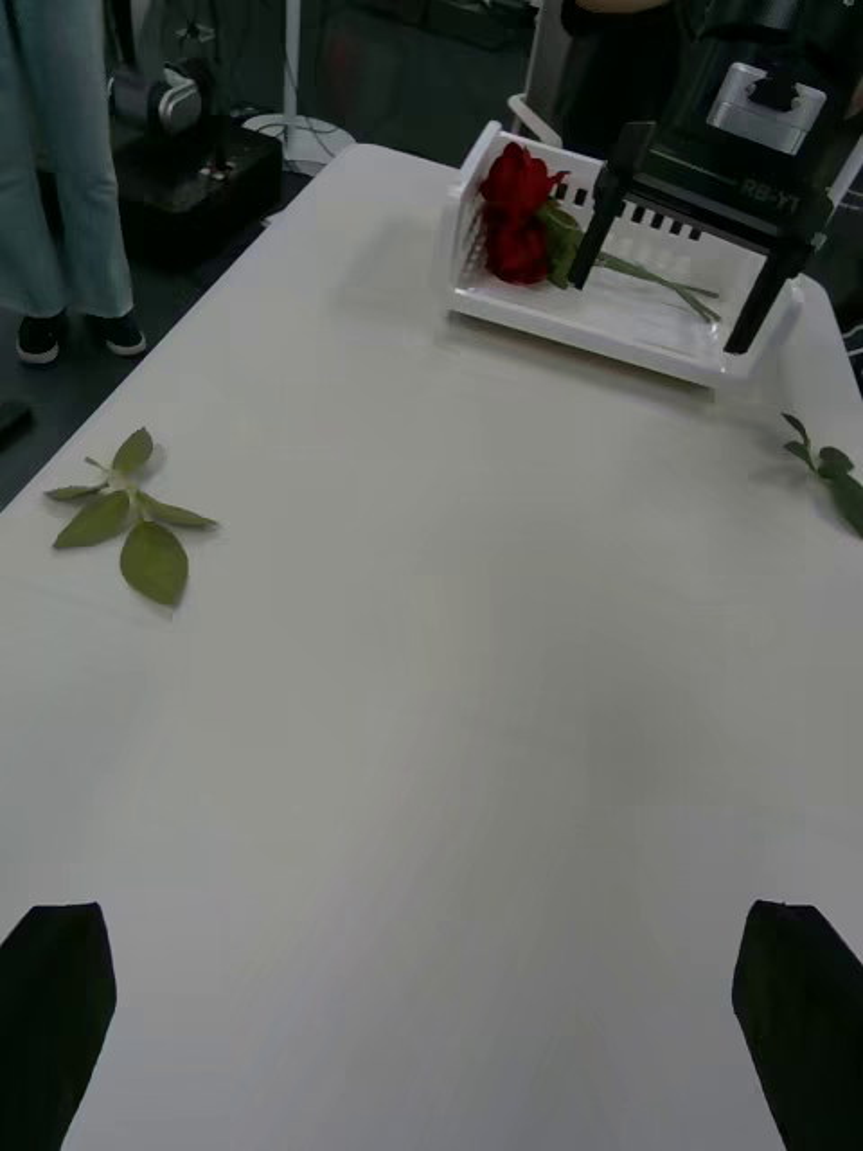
### Tell me the width of the red rose at (525, 254) in the real world.
Options: 42.0 cm | 12.2 cm | 22.7 cm | 6.6 cm
6.6 cm

### Could you estimate how far the red rose at (525, 254) is from the camera?
Options: 50.9 cm | 32.7 cm | 79.0 cm
79.0 cm

